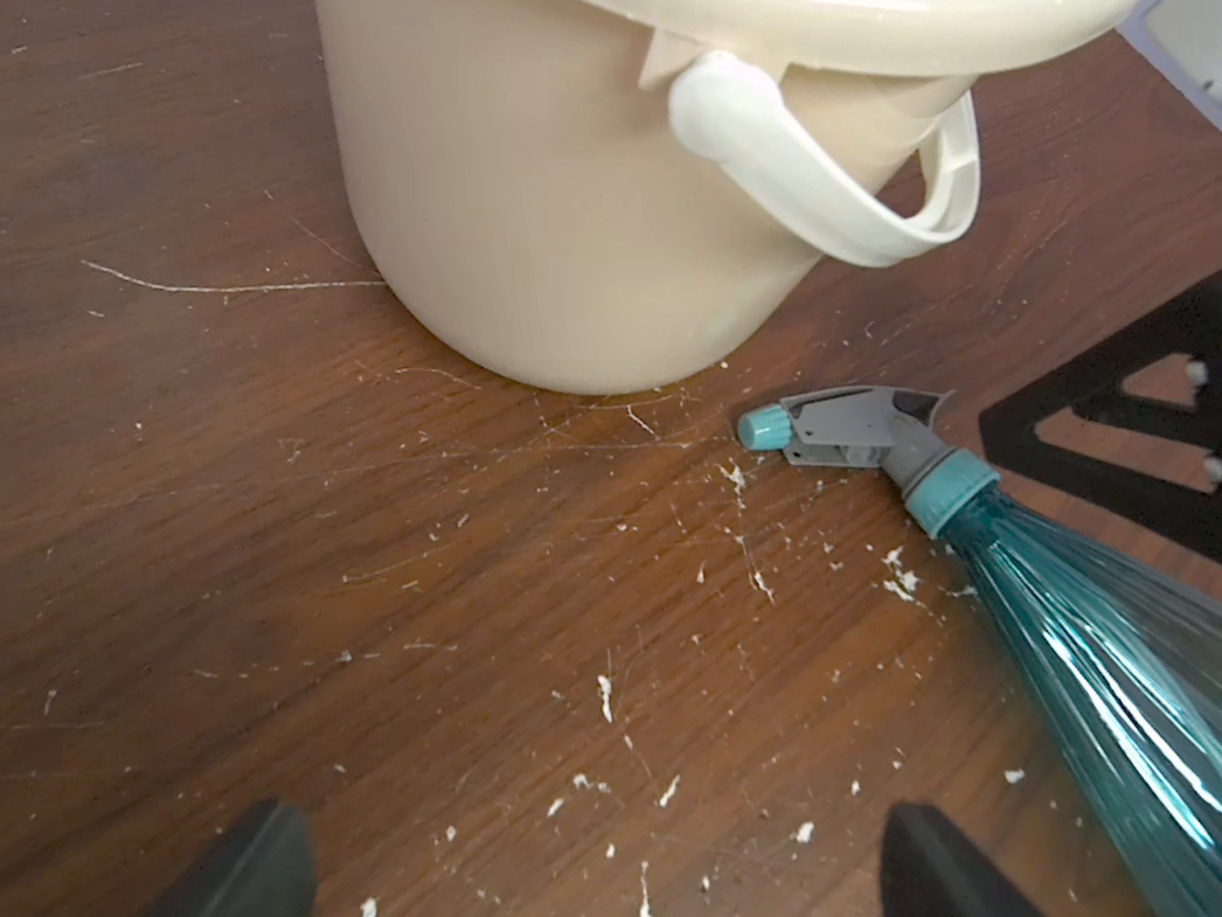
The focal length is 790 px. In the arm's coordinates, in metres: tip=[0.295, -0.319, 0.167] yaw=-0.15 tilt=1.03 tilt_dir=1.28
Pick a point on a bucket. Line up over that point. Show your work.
Bucket: pixel (534, 56)
Spot straight below the gripper: (462, 849)
Error right in the picture ≈ -0.013 m, ignoring height (the point only appears right of the landing spot because of the viewpoint)
Error up in the picture ≈ 0.116 m
Picture right, in the arm's axes = (cos(yaw), sin(yaw)) = (cos(-0.15), sin(-0.15)) = (0.989, -0.149)
Picture up, in the arm's axes = (-sin(yaw), cos(yaw)) = (0.149, 0.989)
Move = error right * picture right + error up * picture up = -0.013 * (0.989, -0.149) + 0.116 * (0.149, 0.989) = (0.004, 0.117) m
Target = tip + move = (0.295, -0.319) + (0.004, 0.117) = (0.299, -0.202) m
Length of the move = sqrt(0.004^2 + 0.117^2) = 0.117 m
Lined up before the move (within 0.02 m)? 0.117 >= 0.02, so no
